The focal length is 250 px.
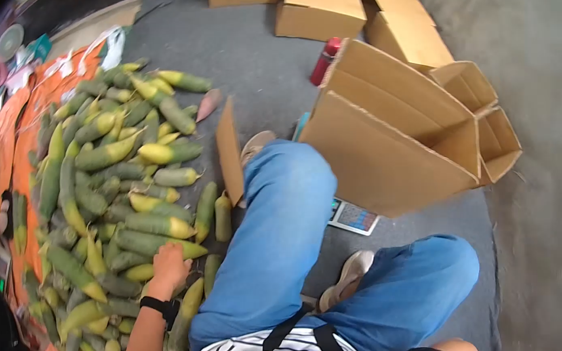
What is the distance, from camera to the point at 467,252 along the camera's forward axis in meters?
0.299

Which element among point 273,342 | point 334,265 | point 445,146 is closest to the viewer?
point 273,342

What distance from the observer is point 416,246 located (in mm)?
367

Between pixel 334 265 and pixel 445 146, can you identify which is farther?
pixel 334 265

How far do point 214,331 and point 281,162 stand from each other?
0.288 metres

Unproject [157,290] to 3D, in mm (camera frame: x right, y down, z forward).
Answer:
(-236, 197, 380)

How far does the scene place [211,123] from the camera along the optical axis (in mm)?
807

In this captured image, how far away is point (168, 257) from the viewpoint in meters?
0.460

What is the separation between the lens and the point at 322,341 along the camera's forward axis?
1.008ft

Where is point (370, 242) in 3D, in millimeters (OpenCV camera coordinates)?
(291, 219, 758)

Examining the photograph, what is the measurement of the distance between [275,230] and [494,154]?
2.869ft

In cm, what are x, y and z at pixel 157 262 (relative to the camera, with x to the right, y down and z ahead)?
(-26.1, 16.5, 44.6)

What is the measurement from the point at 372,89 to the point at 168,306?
62.7 centimetres

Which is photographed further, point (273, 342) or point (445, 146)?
point (445, 146)

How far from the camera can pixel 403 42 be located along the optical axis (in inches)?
32.37

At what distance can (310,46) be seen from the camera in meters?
0.951

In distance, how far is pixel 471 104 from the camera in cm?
72.2

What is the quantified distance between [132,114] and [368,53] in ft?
2.305

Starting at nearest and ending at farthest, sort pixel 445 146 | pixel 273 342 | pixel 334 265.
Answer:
1. pixel 273 342
2. pixel 445 146
3. pixel 334 265

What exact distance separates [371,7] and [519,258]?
4.151ft

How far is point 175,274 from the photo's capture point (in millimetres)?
427

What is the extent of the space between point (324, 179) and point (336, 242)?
0.482 meters

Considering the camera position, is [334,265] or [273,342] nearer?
[273,342]
